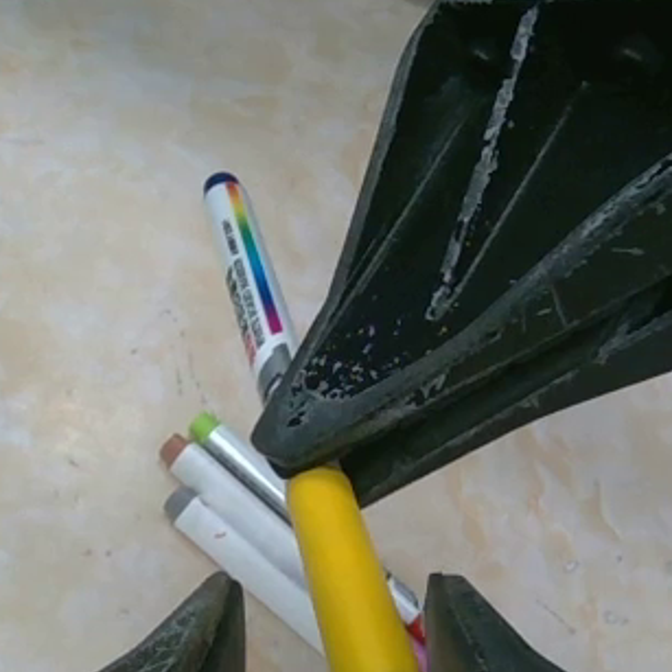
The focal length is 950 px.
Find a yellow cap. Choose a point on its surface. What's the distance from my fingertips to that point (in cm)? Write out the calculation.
Where the fingertips would meet: pixel (341, 599), depth ≈ 14.9 cm
Yellow cap: pixel (351, 587), depth ≈ 13.5 cm
Ahead = object depth - fingertip depth = 13.5 - 14.9 = -1.4 cm
Right of the fingertips ≈ 0.2 cm
Down from the fingertips ≈ -0.4 cm
Distance = √(ahead² + right² + down²) = √((-1.4)² + 0.2² + (-0.4)²) = 1.5 cm
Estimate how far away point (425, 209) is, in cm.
15.4
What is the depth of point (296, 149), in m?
0.396
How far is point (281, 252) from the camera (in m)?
0.371
